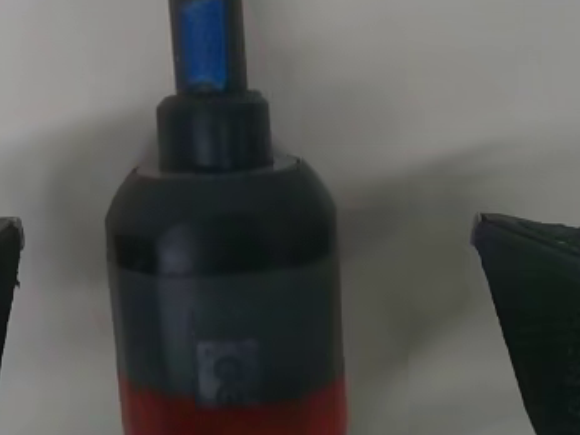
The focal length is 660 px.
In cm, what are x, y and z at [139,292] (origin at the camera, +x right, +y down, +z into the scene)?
(-2.1, 1.1, 9.2)

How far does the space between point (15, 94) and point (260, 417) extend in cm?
6.5

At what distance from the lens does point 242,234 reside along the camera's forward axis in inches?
3.52

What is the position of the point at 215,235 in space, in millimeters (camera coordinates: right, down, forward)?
(-10, 2, 89)

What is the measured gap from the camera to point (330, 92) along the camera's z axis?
0.113 meters

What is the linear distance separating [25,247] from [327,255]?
52 millimetres

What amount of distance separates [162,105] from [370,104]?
0.038 meters

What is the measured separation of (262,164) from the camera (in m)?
0.097

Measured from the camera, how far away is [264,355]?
0.300ft

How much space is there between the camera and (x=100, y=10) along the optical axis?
103 mm

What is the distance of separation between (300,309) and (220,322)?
0.039ft

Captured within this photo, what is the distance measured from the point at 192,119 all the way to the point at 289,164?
0.053 ft

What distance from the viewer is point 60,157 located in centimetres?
10.7

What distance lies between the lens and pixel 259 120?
3.76 inches

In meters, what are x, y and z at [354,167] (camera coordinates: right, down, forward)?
(0.011, -0.009, 0.116)

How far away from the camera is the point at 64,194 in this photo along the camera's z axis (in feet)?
0.357

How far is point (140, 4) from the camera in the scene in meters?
0.104

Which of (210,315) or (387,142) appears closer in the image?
(210,315)

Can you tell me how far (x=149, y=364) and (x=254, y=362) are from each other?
1.5cm
